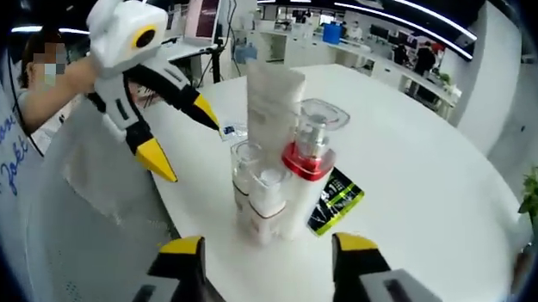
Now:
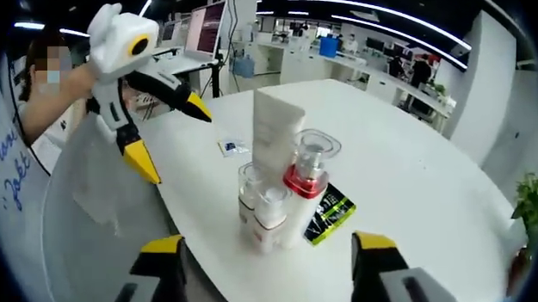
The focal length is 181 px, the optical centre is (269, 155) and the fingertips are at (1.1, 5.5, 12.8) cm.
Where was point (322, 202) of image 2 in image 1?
[327, 188]
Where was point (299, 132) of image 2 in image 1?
[299, 101]
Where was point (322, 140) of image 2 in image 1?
[326, 110]
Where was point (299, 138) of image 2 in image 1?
[299, 108]
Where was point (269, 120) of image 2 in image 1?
[264, 87]
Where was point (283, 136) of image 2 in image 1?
[281, 107]
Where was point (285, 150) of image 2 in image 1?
[283, 124]
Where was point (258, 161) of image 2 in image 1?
[254, 138]
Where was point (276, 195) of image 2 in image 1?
[274, 177]
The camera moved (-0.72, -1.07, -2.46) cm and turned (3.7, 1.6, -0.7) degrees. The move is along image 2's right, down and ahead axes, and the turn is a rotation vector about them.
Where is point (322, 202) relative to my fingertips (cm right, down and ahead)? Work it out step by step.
Same point in image 1: (327, 188)
Lens distortion: small
With the camera's turn undone = (327, 188) rotated by (-3.7, -1.6, 0.7) degrees = (322, 201)
Parallax in y = 201 - 202 = -1 px, too small to triangulate
Estimated depth ≈ 29.5 cm
Right of the camera ≈ 9.2 cm
Down from the camera ≈ 8.1 cm
From the fingertips = (right, down, depth) - fingertips = (9.2, 8.1, 29.5) - (1.1, 5.5, 12.8) = (8.1, 2.6, 16.7) cm
Between the fingers? no
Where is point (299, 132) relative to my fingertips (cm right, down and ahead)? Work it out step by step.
Same point in image 1: (299, 101)
Lens distortion: small
With the camera's turn undone = (299, 101) rotated by (-3.7, -1.6, 0.7) degrees = (294, 114)
Parallax in y = 114 - 132 = -18 px
Pixels from centre = 114 - 155 = -41 px
Depth = (focal length * move down - pixels from centre * move ahead) / parallax = (181 * (-1.07) - (-41) * (-2.46)) / (-18) = (-193.67 - 100.86) / (-18) = -294.53 / (-18) = 16.4 cm
Right of the camera = (x - centre x) * depth / focal length = (299 - 269) * 16.4 / 181 = 2.7 cm
Down from the camera = (y - centre y) * depth / focal length = (132 - 155) * 16.4 / 181 = -2.1 cm
From the fingertips = (right, down, depth) - fingertips = (2.7, -2.1, 16.4) - (1.1, 5.5, 12.8) = (1.6, -7.6, 3.6) cm
Between the fingers? no
